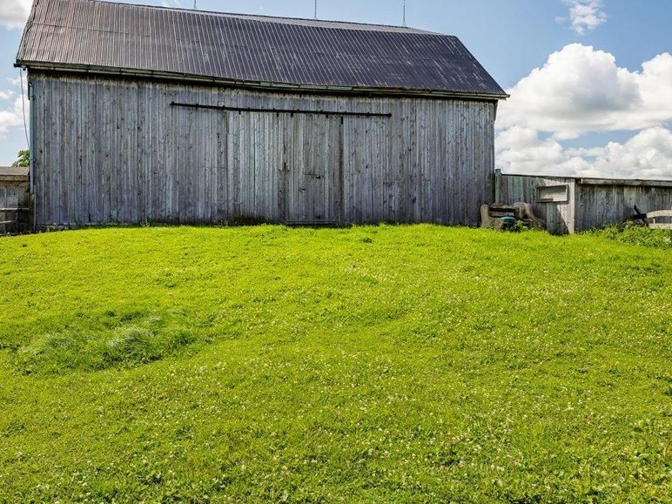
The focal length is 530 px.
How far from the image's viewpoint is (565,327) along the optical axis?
31.9 feet

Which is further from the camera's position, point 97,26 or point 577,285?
point 97,26

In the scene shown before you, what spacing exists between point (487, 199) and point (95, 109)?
16119 millimetres

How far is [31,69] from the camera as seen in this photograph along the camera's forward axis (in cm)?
1695

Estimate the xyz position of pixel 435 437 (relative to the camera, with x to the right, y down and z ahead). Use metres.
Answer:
(1.11, 2.12, 6.39)

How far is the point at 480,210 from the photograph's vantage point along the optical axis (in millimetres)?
22664

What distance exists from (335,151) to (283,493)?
16998 millimetres

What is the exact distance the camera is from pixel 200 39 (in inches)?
849

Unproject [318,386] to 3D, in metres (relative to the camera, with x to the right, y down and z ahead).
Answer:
(-0.27, 1.80, 7.26)

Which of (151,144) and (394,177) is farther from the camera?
(394,177)

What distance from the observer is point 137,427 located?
612 cm

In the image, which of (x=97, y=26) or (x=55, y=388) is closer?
(x=55, y=388)

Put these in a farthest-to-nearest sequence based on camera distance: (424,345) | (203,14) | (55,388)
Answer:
(203,14) > (424,345) > (55,388)

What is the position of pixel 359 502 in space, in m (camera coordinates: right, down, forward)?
(0.21, 2.44, 5.35)

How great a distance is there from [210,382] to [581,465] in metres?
4.48

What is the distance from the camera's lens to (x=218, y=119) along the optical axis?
1954 centimetres

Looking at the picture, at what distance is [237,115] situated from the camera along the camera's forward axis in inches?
779

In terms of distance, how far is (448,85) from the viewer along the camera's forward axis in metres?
22.8

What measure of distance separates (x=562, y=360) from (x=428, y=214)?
46.7 ft

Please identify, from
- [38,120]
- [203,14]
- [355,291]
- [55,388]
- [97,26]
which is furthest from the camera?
[203,14]

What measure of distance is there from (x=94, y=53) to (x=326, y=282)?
13640mm

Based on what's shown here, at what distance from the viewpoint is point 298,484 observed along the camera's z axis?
18.0 feet

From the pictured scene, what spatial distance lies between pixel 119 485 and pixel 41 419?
181cm
